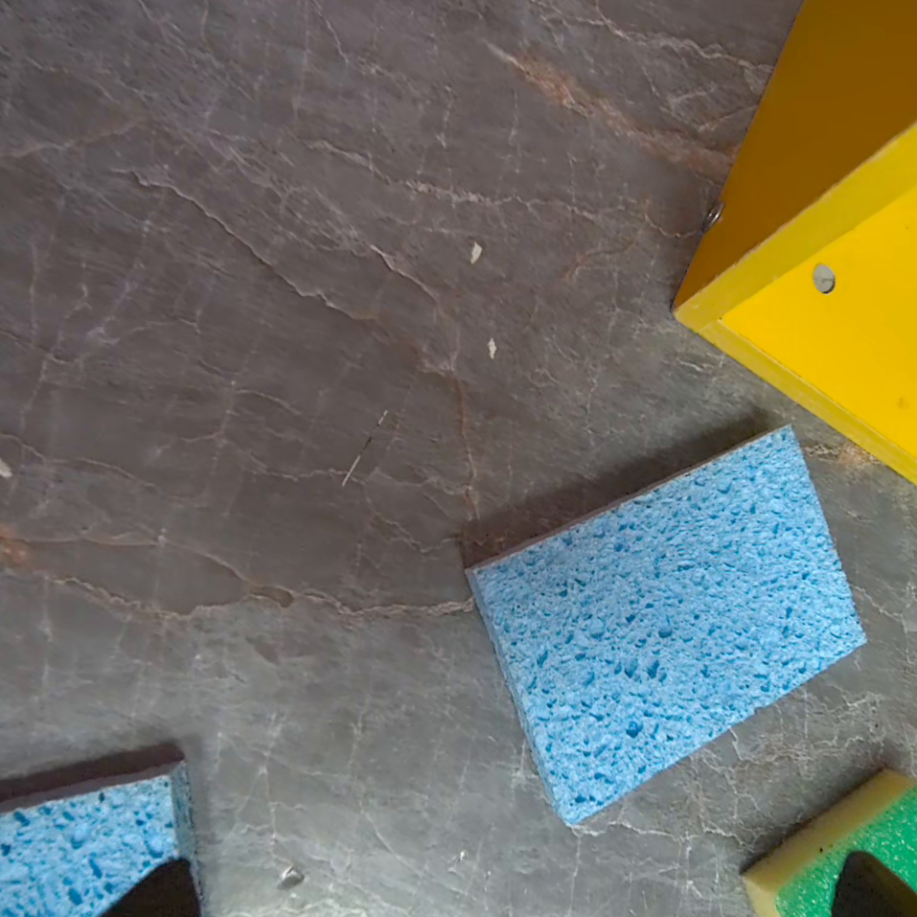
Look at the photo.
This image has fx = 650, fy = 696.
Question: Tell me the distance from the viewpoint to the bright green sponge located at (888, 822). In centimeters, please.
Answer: I'd estimate 21.3 cm.

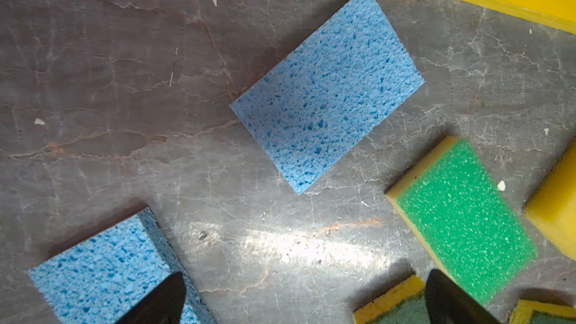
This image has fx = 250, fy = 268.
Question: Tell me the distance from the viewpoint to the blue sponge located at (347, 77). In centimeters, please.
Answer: I'd estimate 17.0 cm.

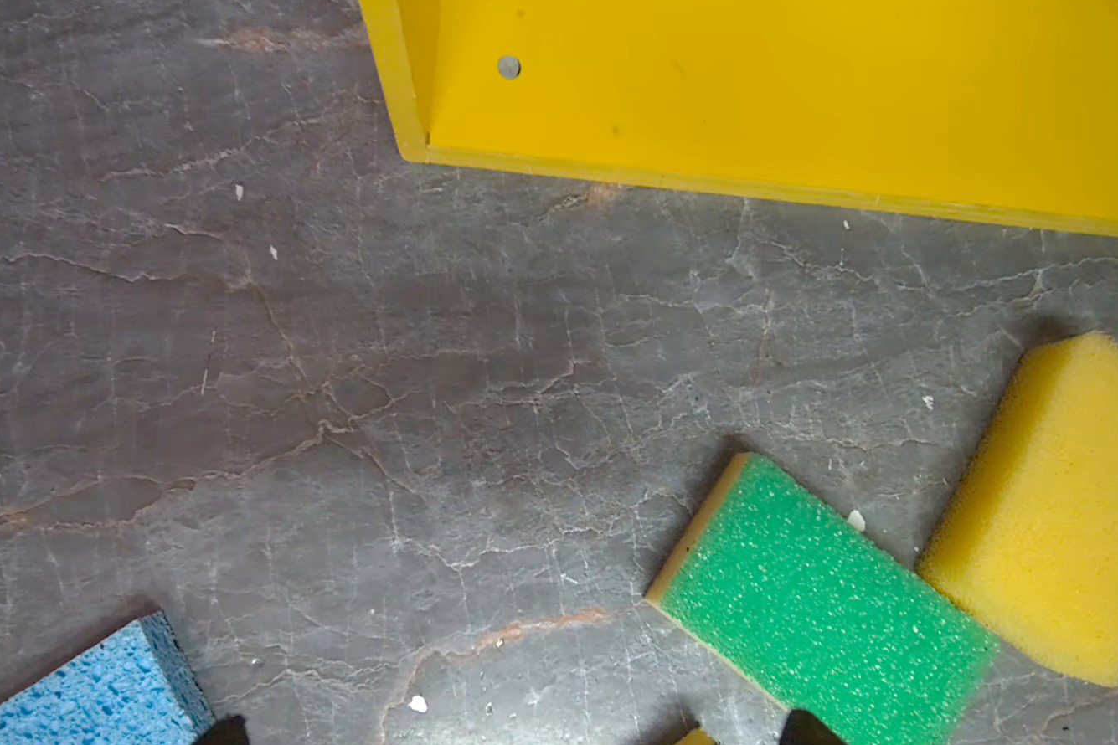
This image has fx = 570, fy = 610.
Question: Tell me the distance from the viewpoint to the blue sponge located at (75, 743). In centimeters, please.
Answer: I'd estimate 20.2 cm.

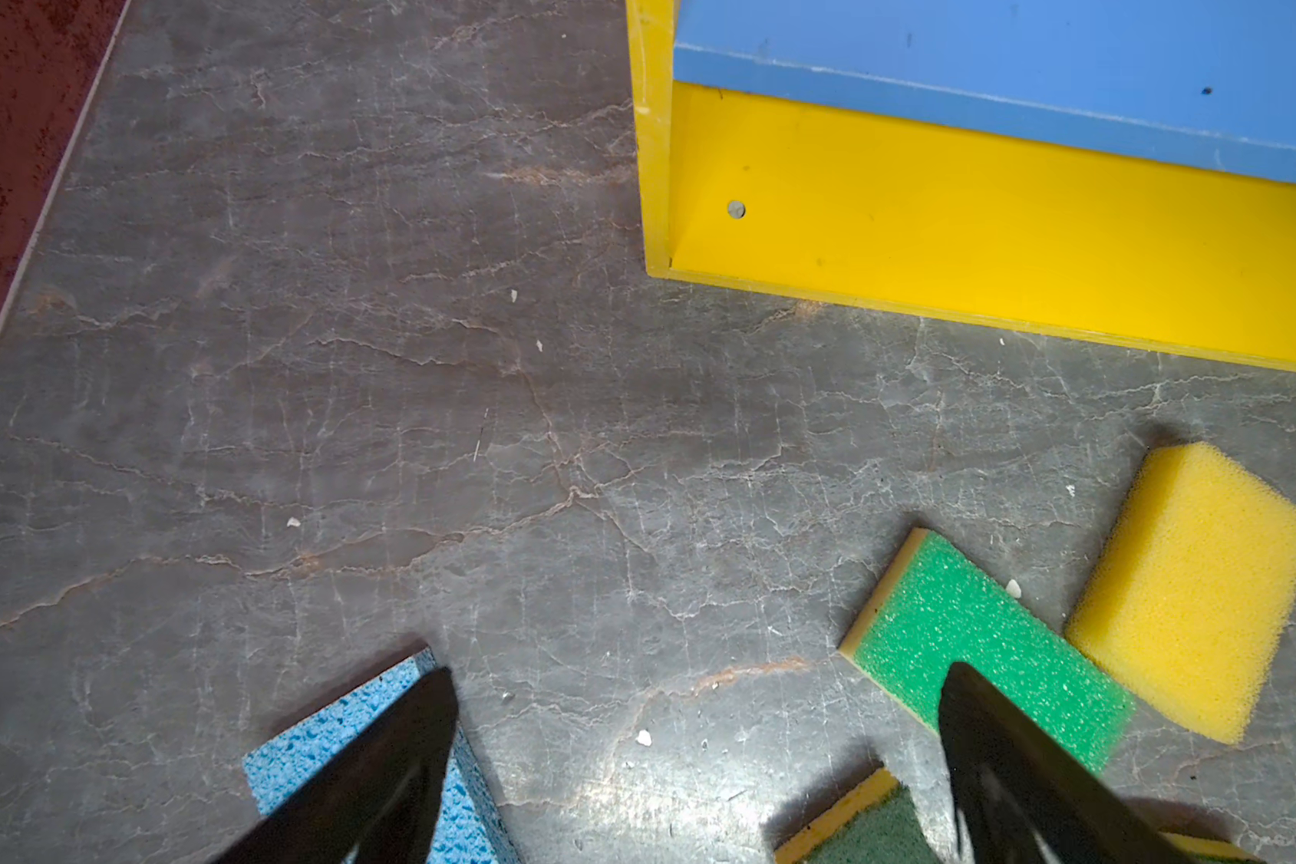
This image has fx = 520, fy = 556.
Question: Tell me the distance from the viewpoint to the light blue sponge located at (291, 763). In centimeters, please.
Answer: I'd estimate 21.3 cm.

